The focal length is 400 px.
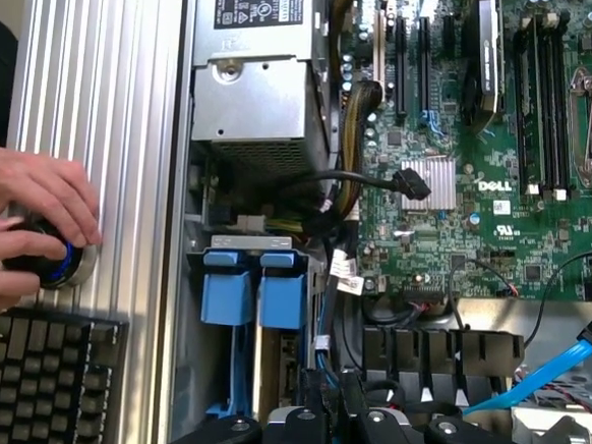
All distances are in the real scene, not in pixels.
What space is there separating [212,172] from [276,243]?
6.5cm

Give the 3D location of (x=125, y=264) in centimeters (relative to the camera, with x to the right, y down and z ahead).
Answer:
(-16.9, 4.2, 39.6)

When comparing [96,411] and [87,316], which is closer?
[96,411]

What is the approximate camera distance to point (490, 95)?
0.277 m

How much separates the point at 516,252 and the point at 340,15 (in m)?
0.237

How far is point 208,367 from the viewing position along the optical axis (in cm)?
24.9

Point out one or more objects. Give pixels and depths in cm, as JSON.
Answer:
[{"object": "keyboard", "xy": [41, 390], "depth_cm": 34.9}]

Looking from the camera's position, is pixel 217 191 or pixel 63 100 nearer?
pixel 217 191

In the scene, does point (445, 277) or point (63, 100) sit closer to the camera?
point (445, 277)

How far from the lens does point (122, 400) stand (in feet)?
1.227

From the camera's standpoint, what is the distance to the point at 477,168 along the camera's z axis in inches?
13.35

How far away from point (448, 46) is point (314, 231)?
21.6 cm

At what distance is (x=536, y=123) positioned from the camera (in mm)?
308

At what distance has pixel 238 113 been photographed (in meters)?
0.218

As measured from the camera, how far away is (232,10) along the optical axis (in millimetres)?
226

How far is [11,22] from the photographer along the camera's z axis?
1.266 m

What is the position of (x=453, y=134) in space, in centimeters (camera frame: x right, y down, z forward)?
(13.6, -7.5, 34.6)

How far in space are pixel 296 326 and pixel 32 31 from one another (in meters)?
0.473
